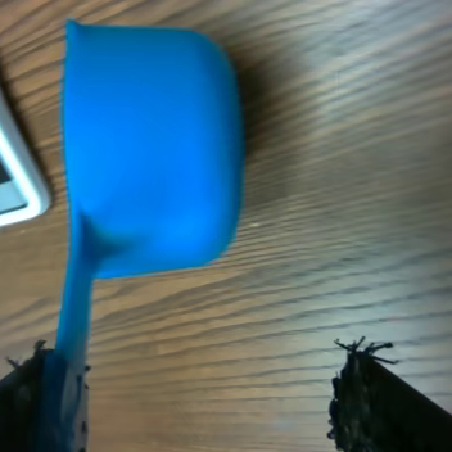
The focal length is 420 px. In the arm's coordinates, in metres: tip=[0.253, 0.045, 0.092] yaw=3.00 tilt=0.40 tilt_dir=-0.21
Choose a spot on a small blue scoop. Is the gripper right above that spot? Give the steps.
Small blue scoop: at (153, 129)
Going straight down, the gripper lands at: (305, 213)
Error right in the picture ≈ -0.033 m
Error up in the picture ≈ 0.046 m
Picture right, in the arm's axes = (cos(yaw), sin(yaw)) = (cos(3.00), sin(3.00)) = (-0.990, 0.141)
Picture up, in the arm's axes = (-sin(yaw), cos(yaw)) = (-0.141, -0.990)
Move = error right × picture right + error up × picture up = -0.033 × (-0.990, 0.141) + 0.046 × (-0.141, -0.990) = (0.026, -0.050) m
Target = tip + move = (0.253, 0.045) + (0.026, -0.050) = (0.279, -0.005) m
Distance to move = √(0.026² + (-0.050)²) = 0.056 m
Lined up (within 0.02 m)? 0.056 ≥ 0.02, so no
